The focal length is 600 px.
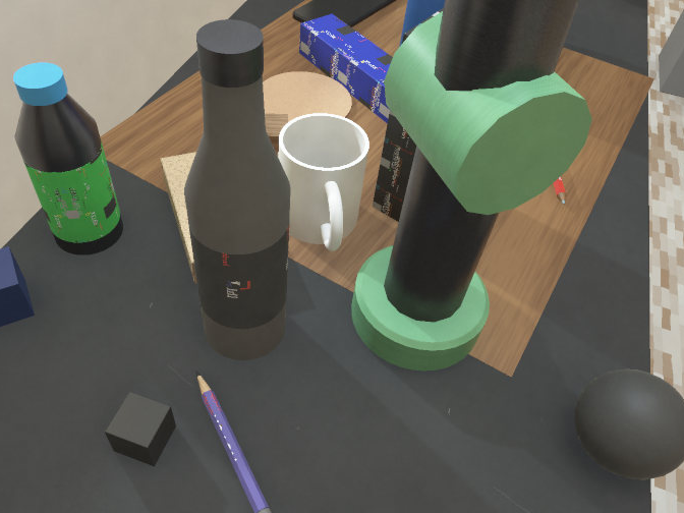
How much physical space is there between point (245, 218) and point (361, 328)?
15.0 cm

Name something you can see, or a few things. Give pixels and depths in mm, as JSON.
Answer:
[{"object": "cube", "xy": [140, 429], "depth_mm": 353}, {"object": "ball", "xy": [634, 424], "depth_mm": 352}, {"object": "bottle", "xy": [65, 162], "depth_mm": 402}, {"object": "coaster", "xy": [305, 95], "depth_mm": 633}]

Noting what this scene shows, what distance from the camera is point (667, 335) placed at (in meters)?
1.39

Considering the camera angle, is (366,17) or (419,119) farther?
(366,17)

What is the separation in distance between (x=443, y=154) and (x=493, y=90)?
1.45 inches

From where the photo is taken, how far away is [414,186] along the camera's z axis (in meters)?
0.35

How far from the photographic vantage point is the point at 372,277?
1.436 feet

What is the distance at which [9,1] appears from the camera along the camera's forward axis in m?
0.77

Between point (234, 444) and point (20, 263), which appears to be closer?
point (234, 444)

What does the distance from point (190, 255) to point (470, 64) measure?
25.9 centimetres

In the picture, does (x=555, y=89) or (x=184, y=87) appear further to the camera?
(x=184, y=87)

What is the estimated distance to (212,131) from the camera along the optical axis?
29.3 cm

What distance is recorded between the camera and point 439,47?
28.6cm

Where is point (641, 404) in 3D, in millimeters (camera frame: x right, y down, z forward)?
(175, 86, 355)

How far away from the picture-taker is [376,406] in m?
0.41

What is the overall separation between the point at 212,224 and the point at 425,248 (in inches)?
5.11

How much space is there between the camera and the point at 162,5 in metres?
1.11

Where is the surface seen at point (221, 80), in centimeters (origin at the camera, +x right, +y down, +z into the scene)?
(-5.5, -8.0, 26.9)
